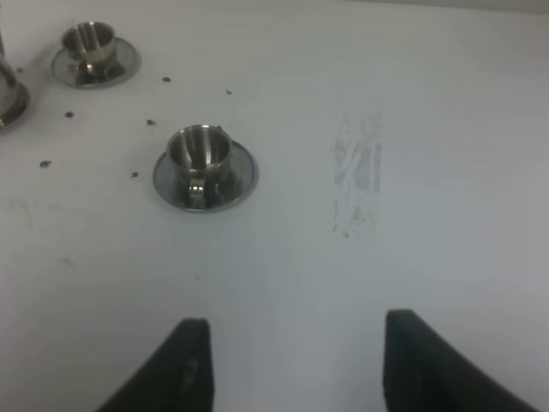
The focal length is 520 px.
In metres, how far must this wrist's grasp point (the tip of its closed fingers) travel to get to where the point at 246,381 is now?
0.251

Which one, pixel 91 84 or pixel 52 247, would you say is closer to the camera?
pixel 52 247

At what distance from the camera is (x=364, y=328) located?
14.90 inches

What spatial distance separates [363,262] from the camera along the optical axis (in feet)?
1.361

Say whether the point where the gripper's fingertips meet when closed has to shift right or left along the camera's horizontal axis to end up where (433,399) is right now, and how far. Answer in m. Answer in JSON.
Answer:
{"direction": "right", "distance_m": 0.023}

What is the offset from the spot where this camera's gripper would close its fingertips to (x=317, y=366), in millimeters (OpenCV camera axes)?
(27, 78, 241)

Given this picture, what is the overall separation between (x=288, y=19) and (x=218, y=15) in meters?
0.089

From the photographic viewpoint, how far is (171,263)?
1.368 feet

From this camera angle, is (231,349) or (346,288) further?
(346,288)

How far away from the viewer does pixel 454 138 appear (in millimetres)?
506

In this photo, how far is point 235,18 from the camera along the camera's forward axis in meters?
0.649

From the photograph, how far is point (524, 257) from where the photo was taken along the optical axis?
41.6cm

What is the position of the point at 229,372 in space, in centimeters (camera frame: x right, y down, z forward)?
(-3.0, 11.3, 35.8)

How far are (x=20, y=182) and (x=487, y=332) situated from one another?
41.3cm

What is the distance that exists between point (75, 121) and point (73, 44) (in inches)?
3.66

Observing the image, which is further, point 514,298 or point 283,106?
point 283,106

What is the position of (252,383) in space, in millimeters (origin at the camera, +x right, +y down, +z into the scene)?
(-14, 118, 353)

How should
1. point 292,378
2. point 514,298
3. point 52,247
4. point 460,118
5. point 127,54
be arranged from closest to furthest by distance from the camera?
1. point 292,378
2. point 514,298
3. point 52,247
4. point 460,118
5. point 127,54

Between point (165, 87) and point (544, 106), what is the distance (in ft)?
1.300

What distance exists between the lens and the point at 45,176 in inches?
18.88

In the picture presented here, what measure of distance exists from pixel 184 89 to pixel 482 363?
391mm

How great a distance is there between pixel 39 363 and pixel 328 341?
0.667 feet

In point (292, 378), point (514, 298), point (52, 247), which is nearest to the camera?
point (292, 378)

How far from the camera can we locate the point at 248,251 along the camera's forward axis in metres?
0.423

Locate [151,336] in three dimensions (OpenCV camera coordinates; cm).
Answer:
(-8.8, 9.2, 37.6)

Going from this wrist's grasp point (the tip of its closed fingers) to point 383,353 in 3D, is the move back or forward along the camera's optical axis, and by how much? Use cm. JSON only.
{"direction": "forward", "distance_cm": 24.7}

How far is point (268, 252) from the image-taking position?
422 mm
